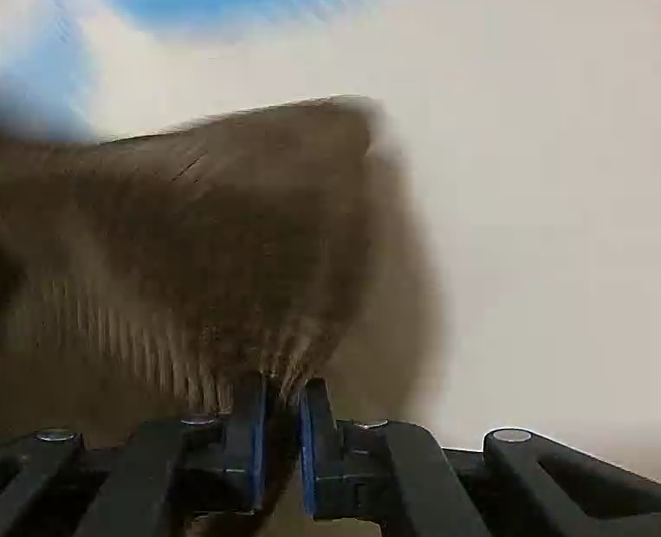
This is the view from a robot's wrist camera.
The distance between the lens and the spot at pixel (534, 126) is 0.335 m.
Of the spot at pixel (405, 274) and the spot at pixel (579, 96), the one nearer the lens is the spot at pixel (405, 274).
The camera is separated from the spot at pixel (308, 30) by 0.393 m.
